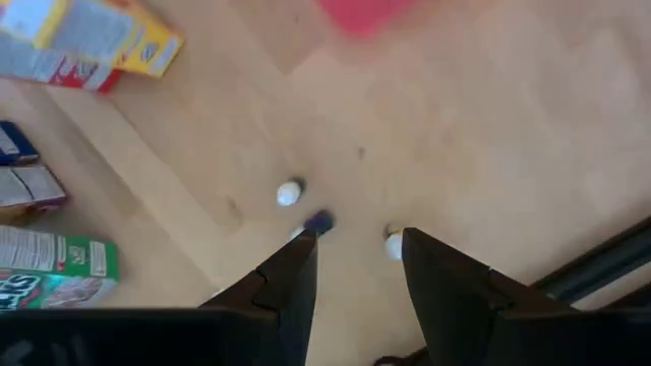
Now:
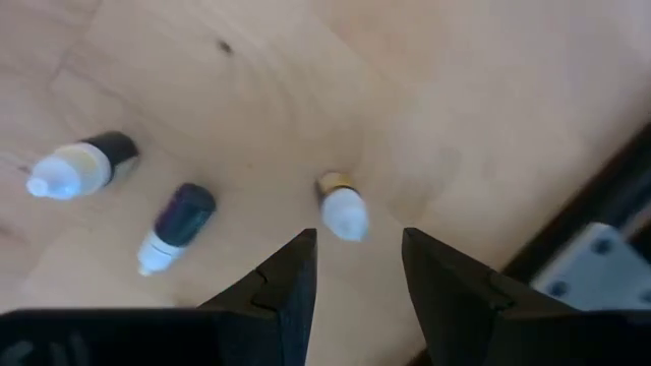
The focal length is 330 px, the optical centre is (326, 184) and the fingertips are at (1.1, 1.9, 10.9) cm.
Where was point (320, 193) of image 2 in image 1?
[386, 233]
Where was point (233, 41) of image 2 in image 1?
[366, 149]
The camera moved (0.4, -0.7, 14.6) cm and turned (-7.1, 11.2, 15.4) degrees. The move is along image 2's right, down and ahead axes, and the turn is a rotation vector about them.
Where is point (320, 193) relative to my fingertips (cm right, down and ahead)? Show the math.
In image 1: (386, 233)
Lens distortion: small, but the point shifts too little to triangulate reliably
Depth ≈ 16.3 cm
Right of the camera = (x − centre x) × depth / focal length = (320 − 326) × 16.3 / 330 = -0.3 cm
Down from the camera = (y − centre y) × depth / focal length = (193 − 184) × 16.3 / 330 = 0.4 cm
From the fingertips = (right, down, depth) − fingertips = (-0.3, 0.4, 16.3) − (1.1, 1.9, 10.9) = (-1.4, -1.5, 5.4) cm
Would closing now pinch that exact spot? no
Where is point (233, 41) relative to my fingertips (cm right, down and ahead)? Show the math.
In image 1: (366, 149)
Lens distortion: small
With the camera's turn undone = (366, 149) rotated by (7.1, -11.2, -15.4) degrees = (286, 106)
Disparity in y = 106 − 41 = 65 px
Pixels from centre = 106 − 184 = -78 px
Depth = (focal length × move down − pixels from centre × move ahead) / disparity = (330 × (-0.7) − (-78) × 14.6) / 65 = (-231 − (-1138.8)) / 65 = 907.8 / 65 = 14.0 cm
Right of the camera = (x − centre x) × depth / focal length = (233 − 326) × 14.0 / 330 = -3.9 cm
Down from the camera = (y − centre y) × depth / focal length = (41 − 184) × 14.0 / 330 = -6.1 cm
From the fingertips = (right, down, depth) − fingertips = (-3.9, -6.1, 14.0) − (1.1, 1.9, 10.9) = (-5.0, -8.0, 3.1) cm
Would closing now pinch that exact spot? no
